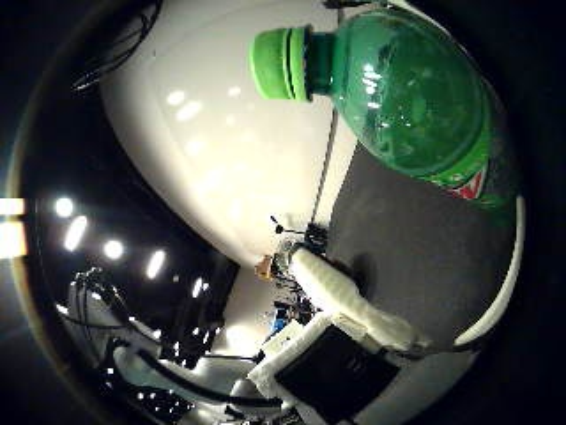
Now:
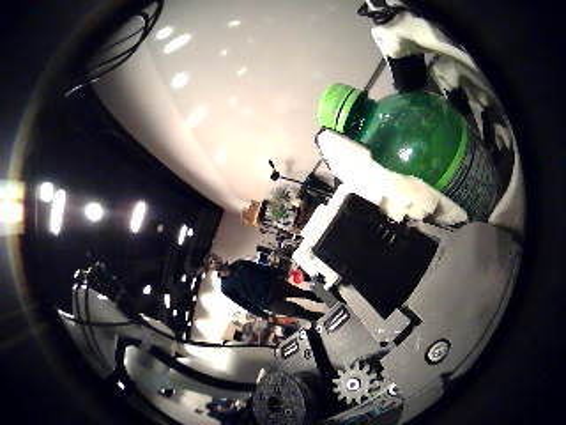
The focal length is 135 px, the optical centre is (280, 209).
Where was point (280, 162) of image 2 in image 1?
[282, 216]
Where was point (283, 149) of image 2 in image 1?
[285, 203]
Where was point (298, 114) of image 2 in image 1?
[286, 176]
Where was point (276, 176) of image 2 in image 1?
[280, 229]
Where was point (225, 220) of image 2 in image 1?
[240, 276]
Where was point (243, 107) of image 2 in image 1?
[244, 175]
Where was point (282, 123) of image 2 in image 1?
[276, 184]
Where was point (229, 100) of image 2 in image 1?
[233, 169]
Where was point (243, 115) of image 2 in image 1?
[246, 181]
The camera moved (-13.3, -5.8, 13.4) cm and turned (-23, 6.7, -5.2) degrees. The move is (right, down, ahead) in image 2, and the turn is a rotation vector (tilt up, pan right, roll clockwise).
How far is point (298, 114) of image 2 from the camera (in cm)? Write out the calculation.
Same point in image 1: (286, 176)
Lens distortion: too large to triangulate
Depth ~ 70.5 cm
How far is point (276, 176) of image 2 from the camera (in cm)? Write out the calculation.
Same point in image 1: (280, 229)
Lens distortion: small
Corrected for the turn = (280, 229) rotated by (23, -6.7, 5.2) degrees = (264, 173)
Shift in x = 264 - 276 = -12 px
Pixels from centre = 264 - 280 = -16 px
Depth = (focal length * move right - pixels from centre * move ahead) / shift = (135 * (-13.3) - (-16) * 13.4) / (-12) = (-1795.5 - (-214.4)) / (-12) = -1581.1 / (-12) = 131.8 cm
